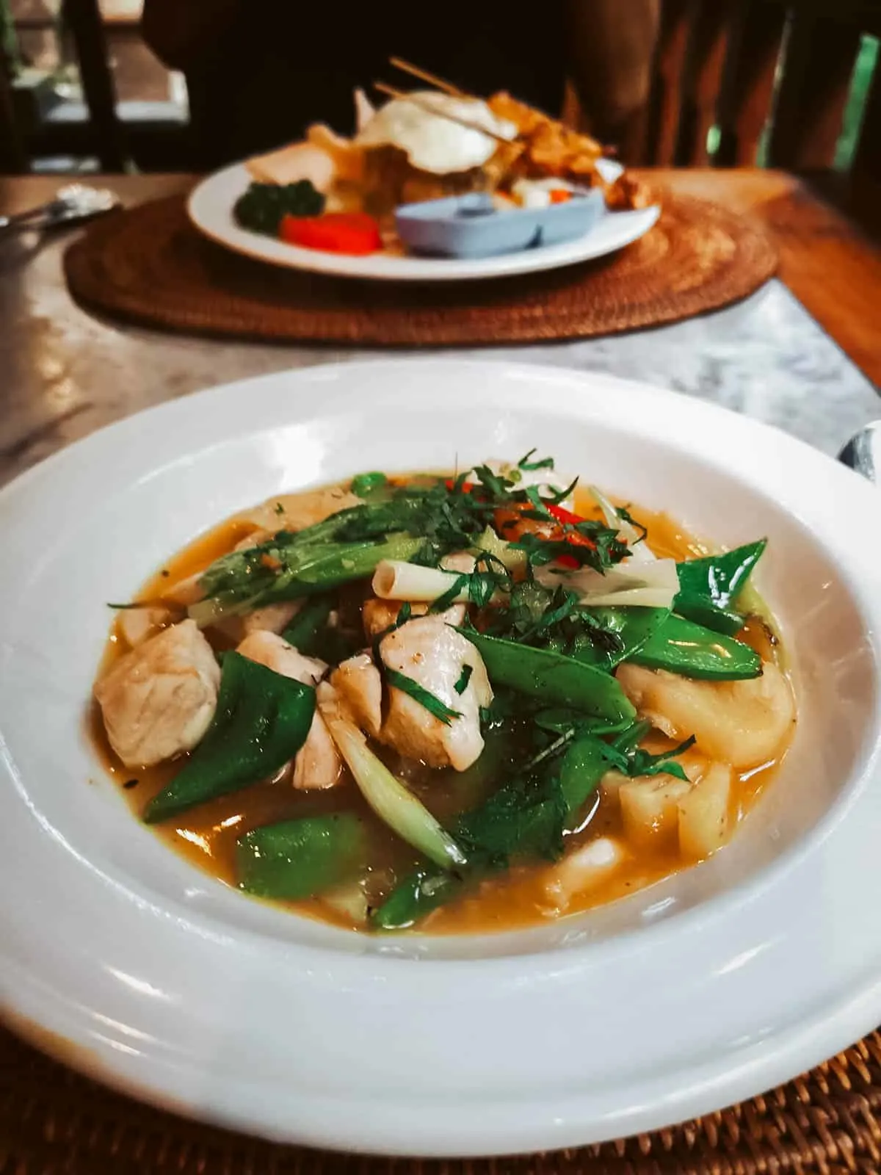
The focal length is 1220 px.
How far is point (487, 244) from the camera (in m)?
0.601
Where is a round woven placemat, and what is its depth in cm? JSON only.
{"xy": [411, 315], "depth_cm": 59.2}
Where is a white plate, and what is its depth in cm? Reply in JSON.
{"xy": [395, 266], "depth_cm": 58.3}
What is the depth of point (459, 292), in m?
0.615
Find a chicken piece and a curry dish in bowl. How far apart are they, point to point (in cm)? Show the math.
Chicken piece: pixel (718, 711), depth ≈ 37.7 cm
Curry dish in bowl: pixel (444, 700), depth ≈ 36.9 cm
Offset in the image plane ≈ 8.4 cm
Depth offset = 37.7 - 36.9 = 0.8 cm
Straight-line distance = sqrt(offset in the image plane^2 + depth offset^2) = sqrt(8.4^2 + 0.8^2) = 8.4 cm
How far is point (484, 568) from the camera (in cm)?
39.8
